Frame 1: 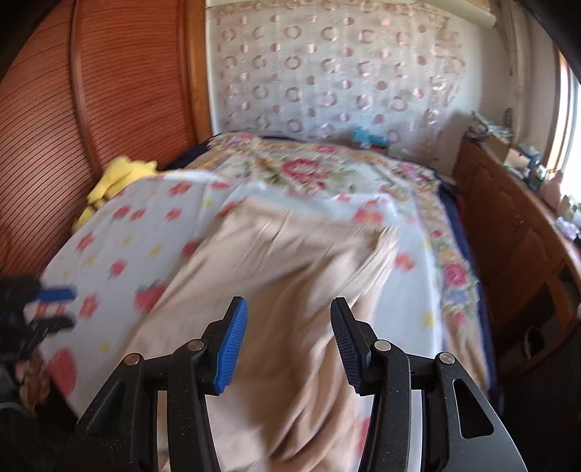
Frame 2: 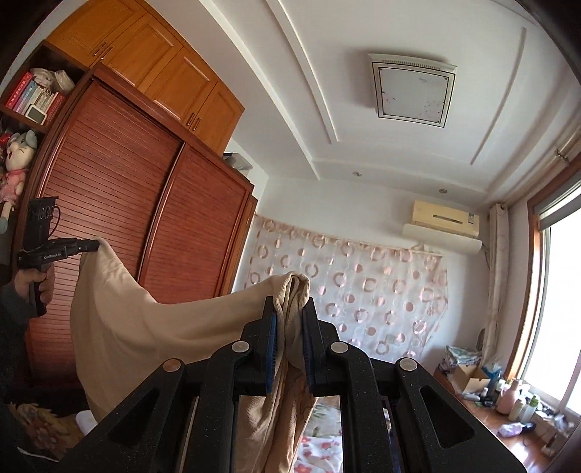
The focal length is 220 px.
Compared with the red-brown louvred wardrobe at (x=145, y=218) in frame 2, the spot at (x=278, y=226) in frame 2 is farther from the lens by 164.7 cm.
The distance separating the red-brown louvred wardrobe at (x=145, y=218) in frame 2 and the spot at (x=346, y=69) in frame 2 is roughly 147.4 cm.
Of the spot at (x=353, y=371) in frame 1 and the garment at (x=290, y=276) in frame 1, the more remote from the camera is the garment at (x=290, y=276) in frame 1.
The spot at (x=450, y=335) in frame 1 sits 50.0 cm from the camera.
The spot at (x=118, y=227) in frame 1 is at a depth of 37.7 cm.
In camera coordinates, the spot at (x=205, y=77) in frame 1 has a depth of 159.2 cm.
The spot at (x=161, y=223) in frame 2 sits 107.1 cm from the camera.
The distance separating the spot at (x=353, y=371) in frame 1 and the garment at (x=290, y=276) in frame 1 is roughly 22.1 cm.
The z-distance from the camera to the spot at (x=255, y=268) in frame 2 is 260.6 cm.
